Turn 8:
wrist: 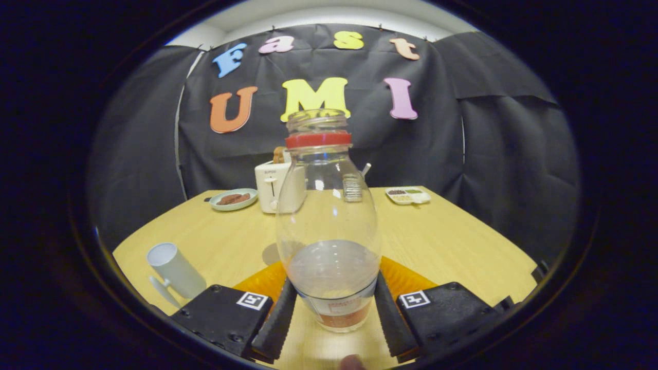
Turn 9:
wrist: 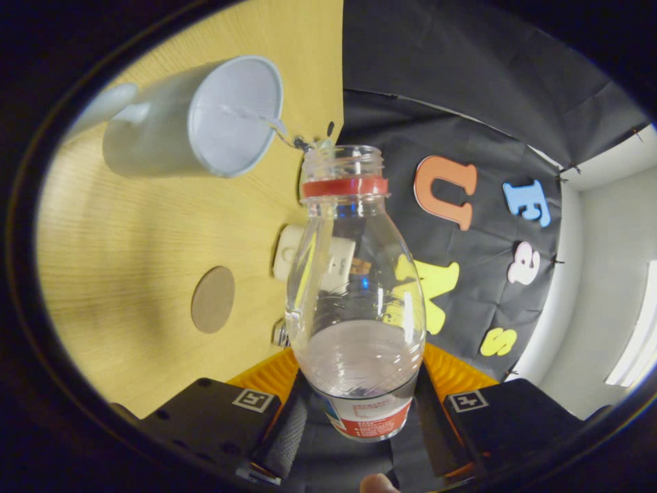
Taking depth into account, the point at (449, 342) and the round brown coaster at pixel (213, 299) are 98.7 centimeters apart.
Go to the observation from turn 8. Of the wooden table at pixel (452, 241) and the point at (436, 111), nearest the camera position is the wooden table at pixel (452, 241).
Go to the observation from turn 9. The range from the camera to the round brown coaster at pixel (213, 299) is 34.4 centimeters.
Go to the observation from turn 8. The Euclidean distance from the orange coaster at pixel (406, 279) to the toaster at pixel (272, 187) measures 45.2 centimeters.
